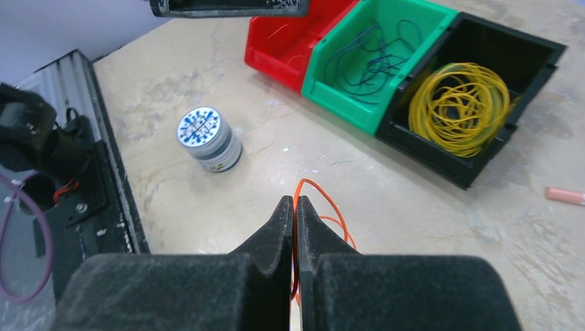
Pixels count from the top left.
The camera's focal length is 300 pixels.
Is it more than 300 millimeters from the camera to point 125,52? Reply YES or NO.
YES.
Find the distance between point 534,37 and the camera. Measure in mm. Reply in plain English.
Relative to the camera, point 534,37 sits at a depth of 329 millimeters.
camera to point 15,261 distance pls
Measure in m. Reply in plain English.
The range from the camera to point 15,261 is 0.421 meters.
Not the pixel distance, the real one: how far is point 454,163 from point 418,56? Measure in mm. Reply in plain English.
Taking depth into account, point 454,163 and point 418,56 are 131 millimeters apart.
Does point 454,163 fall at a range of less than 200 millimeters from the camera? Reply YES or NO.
NO.
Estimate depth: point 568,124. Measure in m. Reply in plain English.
Point 568,124 lies at roughly 0.360 meters from the camera.
